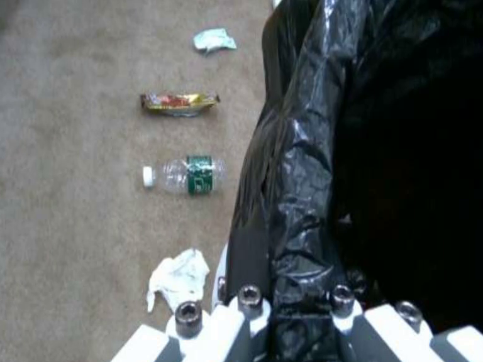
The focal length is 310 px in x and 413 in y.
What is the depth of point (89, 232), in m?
0.581
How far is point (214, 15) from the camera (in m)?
1.060
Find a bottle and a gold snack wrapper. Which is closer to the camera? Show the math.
Bottle: at (198, 175), depth ~ 64.5 cm
Gold snack wrapper: at (165, 104), depth ~ 76.4 cm
Compare the depths: 64.5 < 76.4
Closer to the camera: bottle
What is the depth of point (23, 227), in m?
0.552
